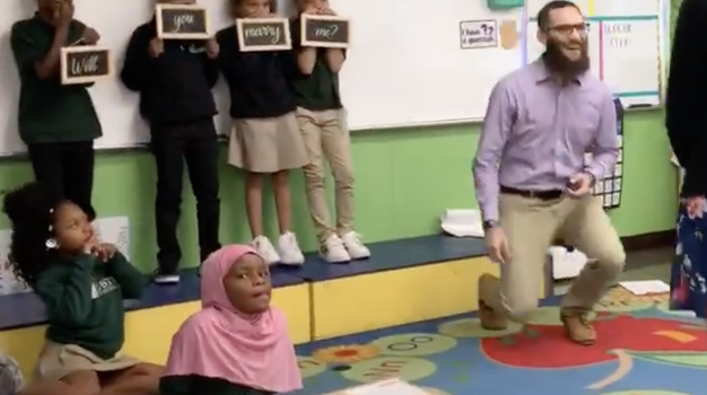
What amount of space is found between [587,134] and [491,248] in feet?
1.99

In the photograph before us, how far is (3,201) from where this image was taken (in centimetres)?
419

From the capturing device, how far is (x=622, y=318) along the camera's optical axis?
4534 millimetres

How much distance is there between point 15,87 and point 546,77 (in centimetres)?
181

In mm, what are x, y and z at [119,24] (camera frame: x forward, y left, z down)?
(4489, 835, -623)

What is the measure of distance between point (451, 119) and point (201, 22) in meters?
1.27

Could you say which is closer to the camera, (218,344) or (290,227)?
(218,344)

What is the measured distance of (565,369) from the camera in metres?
3.92

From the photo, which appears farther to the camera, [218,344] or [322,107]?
[322,107]

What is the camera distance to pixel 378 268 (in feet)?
15.1

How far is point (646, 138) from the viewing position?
592 centimetres

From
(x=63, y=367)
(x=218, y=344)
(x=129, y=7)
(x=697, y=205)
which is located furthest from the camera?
(x=129, y=7)

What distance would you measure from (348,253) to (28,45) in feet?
4.57

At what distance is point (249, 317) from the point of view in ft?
9.62

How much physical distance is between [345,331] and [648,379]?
1.21 metres

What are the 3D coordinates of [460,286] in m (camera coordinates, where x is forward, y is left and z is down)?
(4.75, -0.42, 0.35)

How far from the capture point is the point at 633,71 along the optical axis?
5783 mm

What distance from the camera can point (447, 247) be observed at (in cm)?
494

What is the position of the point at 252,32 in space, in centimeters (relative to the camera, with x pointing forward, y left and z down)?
(458, 37, -61)

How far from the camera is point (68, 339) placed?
3733mm

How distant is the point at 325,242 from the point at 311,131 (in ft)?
1.41

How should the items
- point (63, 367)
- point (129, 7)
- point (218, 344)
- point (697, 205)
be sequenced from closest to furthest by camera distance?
point (697, 205) → point (218, 344) → point (63, 367) → point (129, 7)
